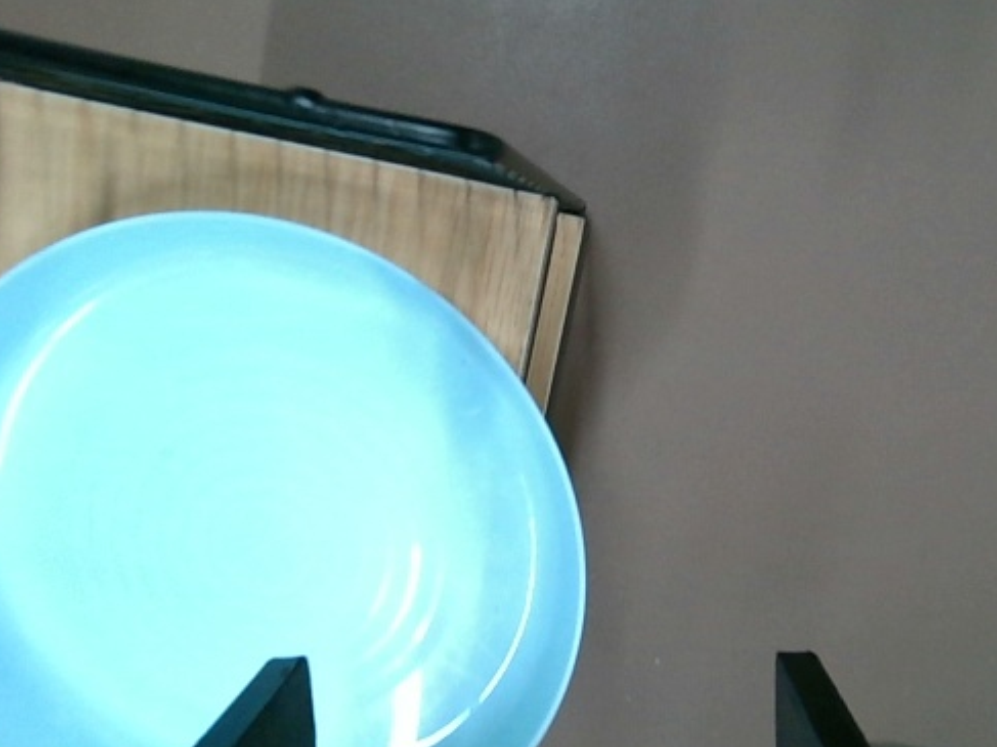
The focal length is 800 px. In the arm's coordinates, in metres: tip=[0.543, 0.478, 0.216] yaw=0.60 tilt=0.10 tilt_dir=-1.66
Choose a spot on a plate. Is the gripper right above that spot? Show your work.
Plate: pixel (230, 449)
Going straight down, the gripper lands at: (563, 581)
Error right in the picture ≈ -0.089 m
Error up in the picture ≈ 0.032 m
Picture right, in the arm's axes = (cos(yaw), sin(yaw)) = (cos(0.60), sin(0.60)) = (0.825, 0.565)
Picture up, in the arm's axes = (-sin(yaw), cos(yaw)) = (-0.565, 0.825)
Move = error right × picture right + error up × picture up = -0.089 × (0.825, 0.565) + 0.032 × (-0.565, 0.825) = (-0.092, -0.024) m
Goal = tip + move = (0.543, 0.478) + (-0.092, -0.024) = (0.451, 0.454) m
Length of the move = √((-0.092)² + (-0.024)²) = 0.095 m
Lined up (within 0.02 m)? 0.095 ≥ 0.02, so no
